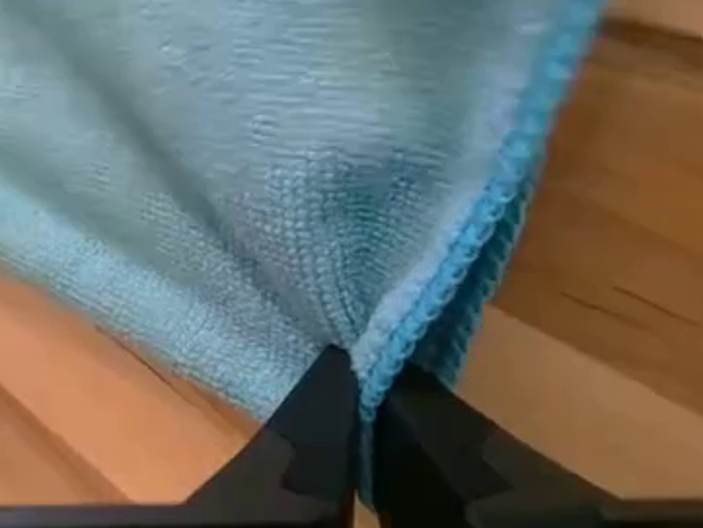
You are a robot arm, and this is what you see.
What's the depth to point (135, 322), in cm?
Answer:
Approximately 12.9 centimeters
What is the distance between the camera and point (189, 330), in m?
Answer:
Approximately 0.125 meters
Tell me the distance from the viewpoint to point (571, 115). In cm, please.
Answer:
Approximately 8.4 centimeters
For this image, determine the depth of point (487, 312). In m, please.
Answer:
Approximately 0.094 meters
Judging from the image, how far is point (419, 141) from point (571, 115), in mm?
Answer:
Approximately 22 millimeters
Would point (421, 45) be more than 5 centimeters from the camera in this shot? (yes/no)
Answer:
Yes
